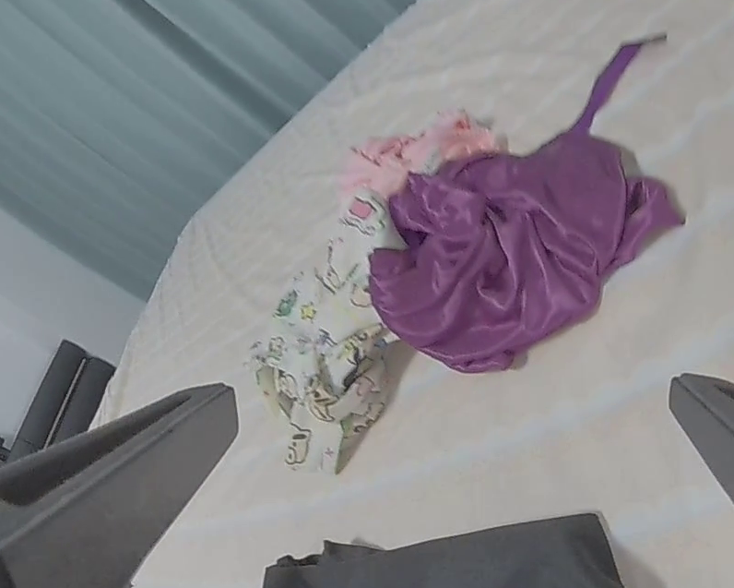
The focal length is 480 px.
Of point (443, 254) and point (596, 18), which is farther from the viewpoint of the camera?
point (596, 18)

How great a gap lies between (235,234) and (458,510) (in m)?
0.967

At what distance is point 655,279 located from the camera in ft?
0.914

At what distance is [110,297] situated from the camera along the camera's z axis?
2.812 metres

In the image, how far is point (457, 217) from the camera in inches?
14.32

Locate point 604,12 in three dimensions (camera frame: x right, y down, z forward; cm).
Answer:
(26.0, -29.8, 41.8)

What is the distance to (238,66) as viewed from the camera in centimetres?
160.5

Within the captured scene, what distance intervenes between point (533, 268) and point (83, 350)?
2929mm

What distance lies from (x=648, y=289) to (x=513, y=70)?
36.2cm

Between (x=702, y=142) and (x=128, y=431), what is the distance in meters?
0.361

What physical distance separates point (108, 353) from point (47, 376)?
14.84 inches

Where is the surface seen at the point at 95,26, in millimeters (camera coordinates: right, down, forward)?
(-1073, -927, 1515)

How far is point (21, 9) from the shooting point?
148.1 cm

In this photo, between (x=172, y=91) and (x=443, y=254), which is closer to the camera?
(x=443, y=254)

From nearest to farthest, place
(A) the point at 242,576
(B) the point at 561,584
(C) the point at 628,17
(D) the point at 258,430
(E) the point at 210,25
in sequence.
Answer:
(B) the point at 561,584
(C) the point at 628,17
(A) the point at 242,576
(D) the point at 258,430
(E) the point at 210,25

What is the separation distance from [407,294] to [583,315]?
128mm

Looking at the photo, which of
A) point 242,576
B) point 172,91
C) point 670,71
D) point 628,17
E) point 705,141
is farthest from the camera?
point 172,91

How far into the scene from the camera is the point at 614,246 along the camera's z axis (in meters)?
0.296

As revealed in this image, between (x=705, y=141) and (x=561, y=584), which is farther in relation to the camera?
(x=705, y=141)

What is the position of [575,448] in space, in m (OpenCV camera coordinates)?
(0.123, 0.100, 0.282)

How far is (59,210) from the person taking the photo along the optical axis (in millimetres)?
2385

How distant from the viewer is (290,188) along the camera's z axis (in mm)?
1000

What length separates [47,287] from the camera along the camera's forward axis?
8.450 ft
